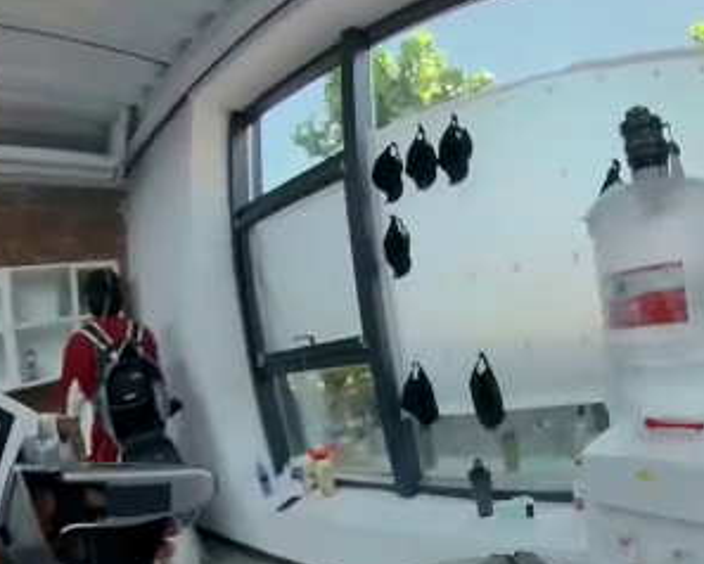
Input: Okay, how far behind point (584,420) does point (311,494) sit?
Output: 72.1 cm
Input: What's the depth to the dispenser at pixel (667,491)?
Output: 34.1 cm
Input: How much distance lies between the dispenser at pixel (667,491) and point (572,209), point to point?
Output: 99.6 cm
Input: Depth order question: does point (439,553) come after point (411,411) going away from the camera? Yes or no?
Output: no
